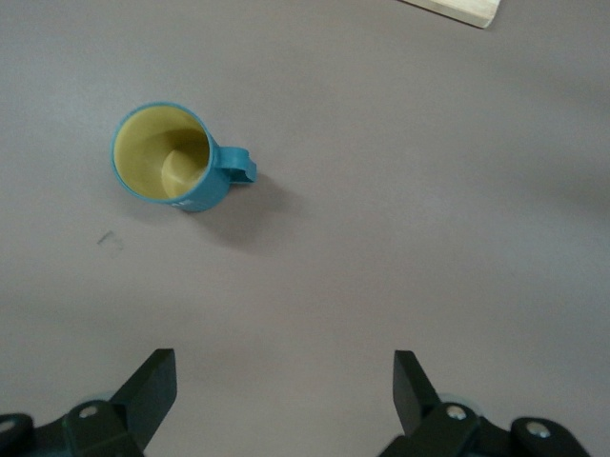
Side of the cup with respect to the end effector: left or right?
left
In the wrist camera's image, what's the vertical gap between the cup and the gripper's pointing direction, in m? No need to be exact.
up 0.12 m
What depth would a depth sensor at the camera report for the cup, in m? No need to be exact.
approximately 0.39 m
